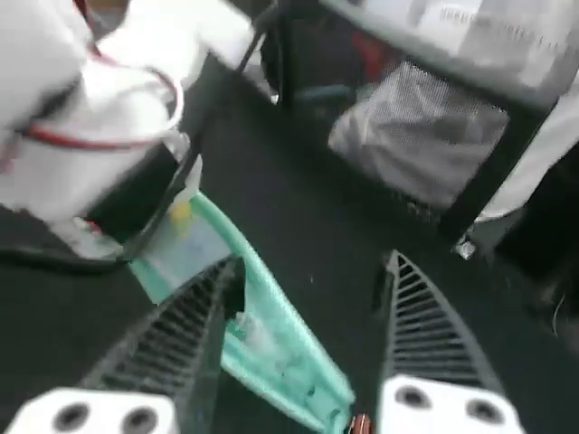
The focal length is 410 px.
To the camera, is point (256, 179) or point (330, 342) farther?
point (256, 179)

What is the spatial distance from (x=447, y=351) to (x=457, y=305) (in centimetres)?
36.7

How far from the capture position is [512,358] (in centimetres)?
38.7

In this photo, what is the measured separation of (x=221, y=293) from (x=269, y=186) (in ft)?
1.258

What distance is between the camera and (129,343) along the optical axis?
0.298 feet

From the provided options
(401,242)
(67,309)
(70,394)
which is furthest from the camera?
(401,242)

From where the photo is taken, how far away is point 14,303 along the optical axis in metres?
0.325

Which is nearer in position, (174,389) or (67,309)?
(174,389)

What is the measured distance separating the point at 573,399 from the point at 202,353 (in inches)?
16.35

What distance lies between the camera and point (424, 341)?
90mm

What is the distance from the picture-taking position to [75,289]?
1.127 ft

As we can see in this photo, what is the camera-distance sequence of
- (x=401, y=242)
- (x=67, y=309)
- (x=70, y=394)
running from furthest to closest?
(x=401, y=242) → (x=67, y=309) → (x=70, y=394)

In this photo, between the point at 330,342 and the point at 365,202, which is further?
the point at 365,202

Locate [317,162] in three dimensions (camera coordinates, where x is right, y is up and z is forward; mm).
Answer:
(45, 65, 549)

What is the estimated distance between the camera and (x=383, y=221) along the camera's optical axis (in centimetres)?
49.1

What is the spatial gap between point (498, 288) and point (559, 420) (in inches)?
5.43

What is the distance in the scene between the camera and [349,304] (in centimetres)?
39.3

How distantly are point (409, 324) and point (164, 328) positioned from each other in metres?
0.057

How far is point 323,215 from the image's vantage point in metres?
0.475

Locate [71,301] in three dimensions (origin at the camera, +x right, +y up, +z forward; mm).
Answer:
(-173, -73, 335)

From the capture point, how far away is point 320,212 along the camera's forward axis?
0.478m

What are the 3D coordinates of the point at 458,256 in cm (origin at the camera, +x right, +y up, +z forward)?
(20.0, -5.2, 47.4)

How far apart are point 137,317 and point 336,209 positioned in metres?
0.254
